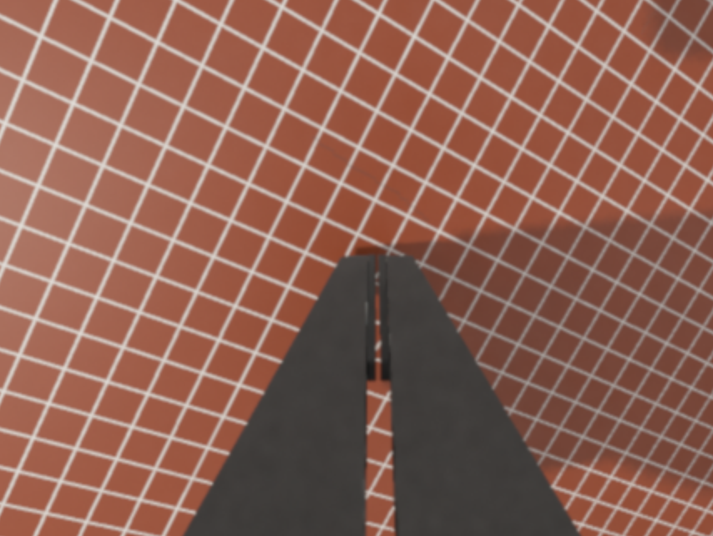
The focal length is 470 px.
please estimate depth for the spot at (473, 217)
117 mm
Let me know the depth of the spot at (558, 151).
115 mm
Quick one: depth of the spot at (369, 439)?
133 mm
